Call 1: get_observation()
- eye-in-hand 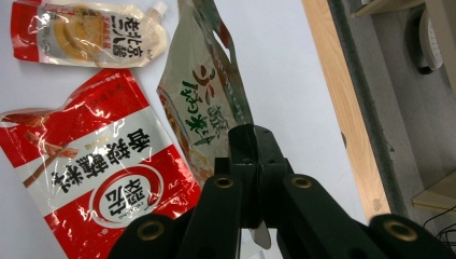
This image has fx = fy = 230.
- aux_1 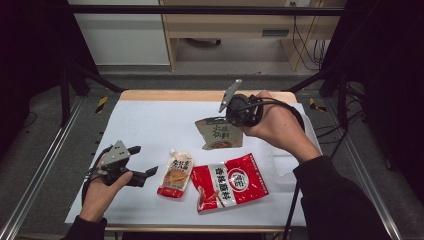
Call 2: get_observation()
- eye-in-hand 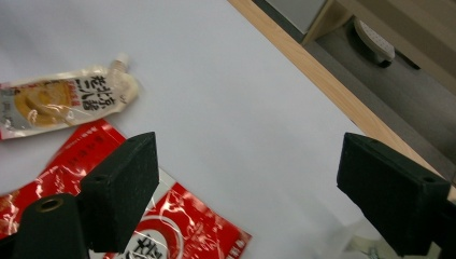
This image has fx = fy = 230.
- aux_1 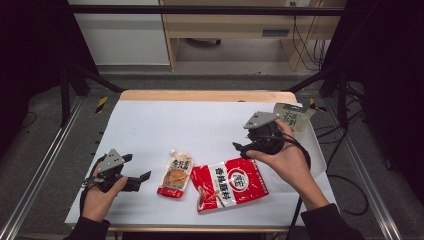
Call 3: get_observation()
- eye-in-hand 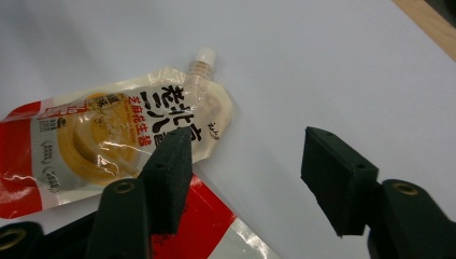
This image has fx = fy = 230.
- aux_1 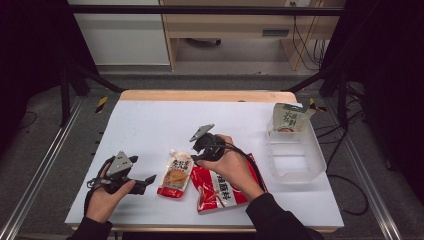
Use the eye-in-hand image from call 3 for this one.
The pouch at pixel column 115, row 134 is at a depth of 16.0 centimetres.
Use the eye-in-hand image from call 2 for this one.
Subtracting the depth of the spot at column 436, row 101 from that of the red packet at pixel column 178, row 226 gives -130.3 centimetres.
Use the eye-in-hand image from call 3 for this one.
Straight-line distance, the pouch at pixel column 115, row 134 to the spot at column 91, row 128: 1.6 centimetres.
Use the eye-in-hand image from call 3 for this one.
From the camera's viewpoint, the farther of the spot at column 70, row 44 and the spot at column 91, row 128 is the spot at column 70, row 44.
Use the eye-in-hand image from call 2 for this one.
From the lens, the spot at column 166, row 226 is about 23.3 centimetres away.
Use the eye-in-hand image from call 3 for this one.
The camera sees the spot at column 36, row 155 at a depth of 14.4 centimetres.
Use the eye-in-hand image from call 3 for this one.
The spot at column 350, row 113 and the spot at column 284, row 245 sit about 13.5 centimetres from each other.
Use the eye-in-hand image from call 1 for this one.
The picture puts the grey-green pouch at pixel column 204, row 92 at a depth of 12.5 centimetres.
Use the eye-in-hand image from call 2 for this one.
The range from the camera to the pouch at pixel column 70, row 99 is 26.0 centimetres.
